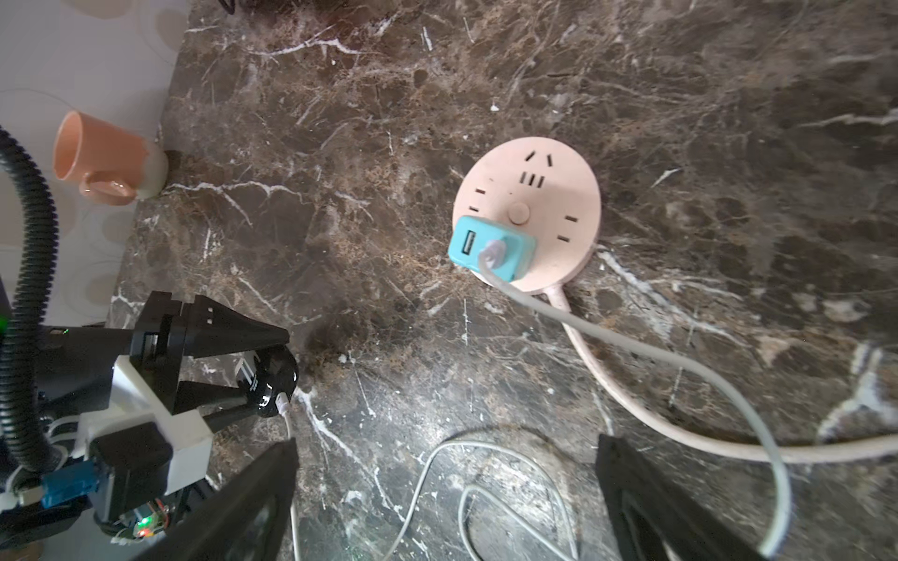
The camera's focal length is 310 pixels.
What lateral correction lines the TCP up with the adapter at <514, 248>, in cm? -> My estimate is 3.3 cm right.
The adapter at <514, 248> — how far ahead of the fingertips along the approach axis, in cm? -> Roughly 8.9 cm.
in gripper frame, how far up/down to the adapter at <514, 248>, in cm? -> For the arm to point straight at the adapter at <514, 248>, its up/down shift in the gripper's own frame is 2.9 cm up.
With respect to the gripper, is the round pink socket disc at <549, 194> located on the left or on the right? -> It's right for the round pink socket disc at <549, 194>.
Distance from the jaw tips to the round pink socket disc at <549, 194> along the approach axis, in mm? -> 146 mm in the pointing direction.
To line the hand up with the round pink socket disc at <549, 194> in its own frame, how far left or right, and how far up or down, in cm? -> Aligning the claw with the round pink socket disc at <549, 194> in the gripper's frame takes 6.5 cm right and 4.2 cm up.
